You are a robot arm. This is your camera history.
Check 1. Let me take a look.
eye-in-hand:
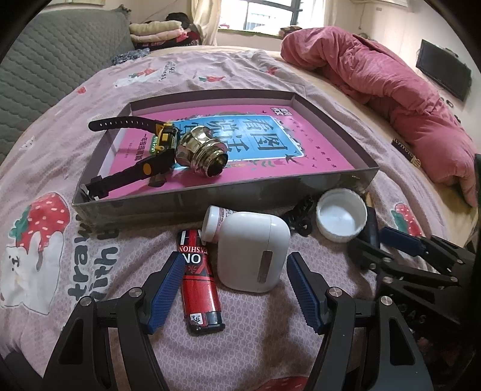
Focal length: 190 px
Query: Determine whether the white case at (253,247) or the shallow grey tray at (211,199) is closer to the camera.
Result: white case
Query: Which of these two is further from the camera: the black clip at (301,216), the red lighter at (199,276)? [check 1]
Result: black clip
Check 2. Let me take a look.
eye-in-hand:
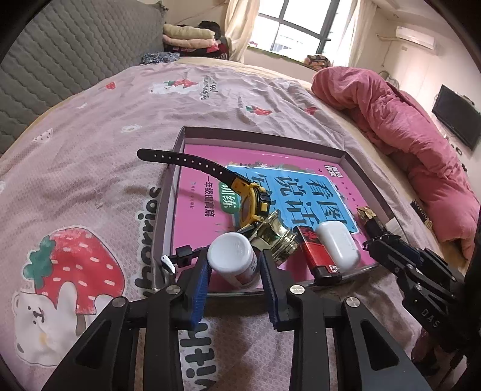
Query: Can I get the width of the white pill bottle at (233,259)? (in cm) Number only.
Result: 2.6
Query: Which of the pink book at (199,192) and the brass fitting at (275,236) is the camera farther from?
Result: pink book
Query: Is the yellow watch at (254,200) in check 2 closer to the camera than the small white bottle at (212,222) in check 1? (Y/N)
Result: N
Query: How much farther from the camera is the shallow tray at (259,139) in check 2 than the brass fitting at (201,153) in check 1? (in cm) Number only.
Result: 13.1
